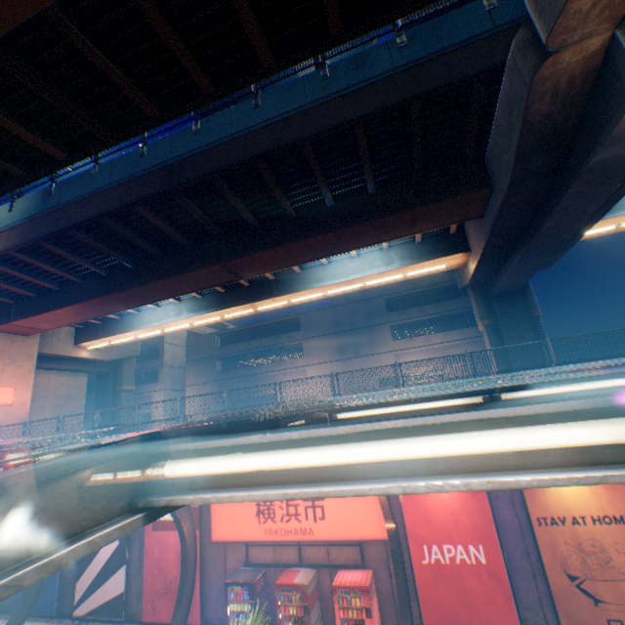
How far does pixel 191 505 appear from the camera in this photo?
36.9 feet

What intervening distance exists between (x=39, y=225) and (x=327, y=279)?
13.7 metres

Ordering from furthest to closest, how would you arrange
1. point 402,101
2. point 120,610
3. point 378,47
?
point 120,610 > point 378,47 > point 402,101

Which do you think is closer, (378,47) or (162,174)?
(378,47)

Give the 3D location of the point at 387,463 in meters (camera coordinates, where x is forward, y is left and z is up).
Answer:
(1.31, -0.31, -0.63)

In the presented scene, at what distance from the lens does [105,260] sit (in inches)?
615

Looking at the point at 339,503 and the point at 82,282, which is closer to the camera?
the point at 339,503

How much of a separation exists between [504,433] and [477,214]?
45.5ft

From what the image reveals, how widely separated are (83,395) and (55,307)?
12.5 metres

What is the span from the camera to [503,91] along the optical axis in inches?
350

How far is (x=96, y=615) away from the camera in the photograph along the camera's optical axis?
1253 cm

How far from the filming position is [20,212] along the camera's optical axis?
46.2 feet

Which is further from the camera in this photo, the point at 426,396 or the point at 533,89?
the point at 533,89

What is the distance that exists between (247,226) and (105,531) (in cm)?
1392

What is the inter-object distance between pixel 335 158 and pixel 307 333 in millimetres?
25059

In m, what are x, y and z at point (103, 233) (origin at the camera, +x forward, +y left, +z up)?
(13.91, 9.32, 3.50)

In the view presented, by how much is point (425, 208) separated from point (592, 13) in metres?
6.26

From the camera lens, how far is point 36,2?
5055 mm

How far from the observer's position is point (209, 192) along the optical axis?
485 inches

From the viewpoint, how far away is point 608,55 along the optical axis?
272 inches

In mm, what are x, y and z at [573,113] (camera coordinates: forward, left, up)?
(8102, -6772, 5152)

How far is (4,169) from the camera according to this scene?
9719mm

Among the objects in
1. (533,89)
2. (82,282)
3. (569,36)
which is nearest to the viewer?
(569,36)
